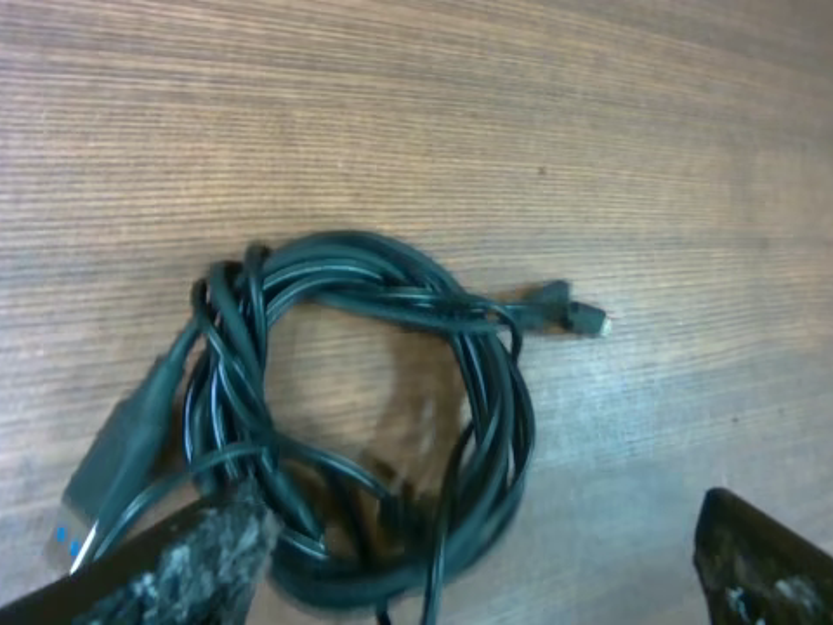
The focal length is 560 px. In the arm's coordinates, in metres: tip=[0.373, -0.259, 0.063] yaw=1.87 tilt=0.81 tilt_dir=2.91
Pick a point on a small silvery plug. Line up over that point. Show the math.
Small silvery plug: at (585, 320)
Where the gripper would land: (374, 485)
Offset right in the picture: about 0.069 m
Offset up in the picture: about 0.051 m
Picture right, in the arm's axes = (cos(yaw), sin(yaw)) = (cos(1.87), sin(1.87)) = (-0.295, 0.956)
Picture up, in the arm's axes = (-sin(yaw), cos(yaw)) = (-0.956, -0.295)
Move = offset right * picture right + offset up * picture up = 0.069 * (-0.295, 0.956) + 0.051 * (-0.956, -0.295) = (-0.069, 0.051) m
New position = tip + move = (0.373, -0.259) + (-0.069, 0.051) = (0.304, -0.208) m
Distance to move = sqrt((-0.069)^2 + 0.051^2) = 0.086 m
Lined up to begin with (within 0.02 m)? 0.086 >= 0.02, so no
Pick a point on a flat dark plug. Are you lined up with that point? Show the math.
Flat dark plug: at (111, 466)
Where the gripper would land: (374, 485)
Offset right in the picture: about -0.059 m
Offset up in the picture: about 0.006 m
Picture right, in the arm's axes = (cos(yaw), sin(yaw)) = (cos(1.87), sin(1.87)) = (-0.295, 0.956)
Picture up, in the arm's axes = (-sin(yaw), cos(yaw)) = (-0.956, -0.295)
Move = offset right * picture right + offset up * picture up = -0.059 * (-0.295, 0.956) + 0.006 * (-0.956, -0.295) = (0.012, -0.058) m
New position = tip + move = (0.373, -0.259) + (0.012, -0.058) = (0.385, -0.317) m
Distance to move = sqrt(0.012^2 + (-0.058)^2) = 0.059 m
Lined up (within 0.02 m)? 0.059 >= 0.02, so no
